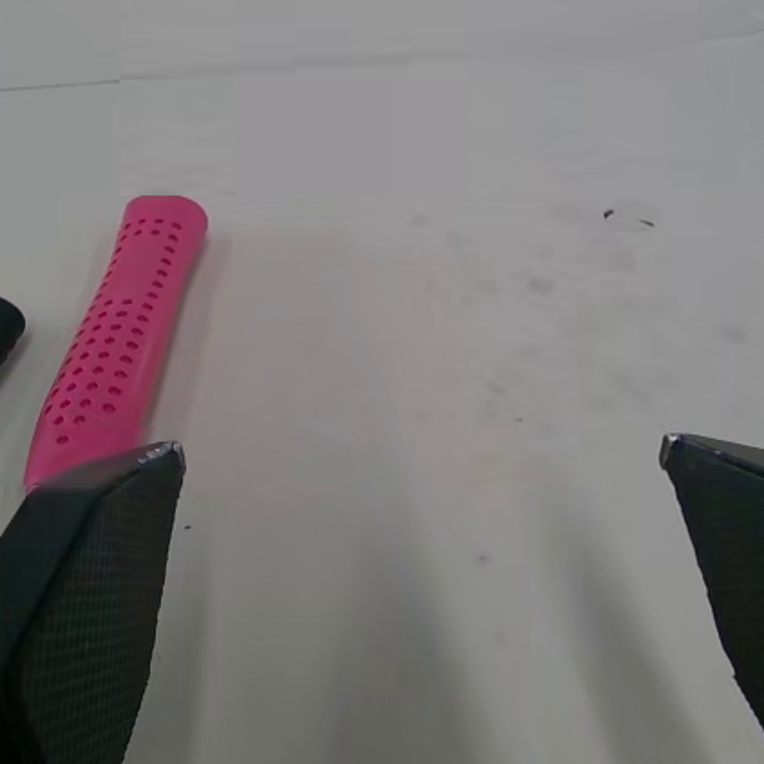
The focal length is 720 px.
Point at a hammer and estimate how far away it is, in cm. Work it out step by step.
Location: (118, 352)
Edge pixels: (77, 333), (163, 360)
Size in pixels = sqrt((163 - 77)^2 + (360 - 333)^2) = 90 px
Actual size ≈ 2.1 cm
Distance = focal length * actual size / size in pixels = 720 * 2.1 / 90 = 16.8 cm
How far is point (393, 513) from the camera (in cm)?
14.8
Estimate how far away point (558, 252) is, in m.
0.20
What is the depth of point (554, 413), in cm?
16.5
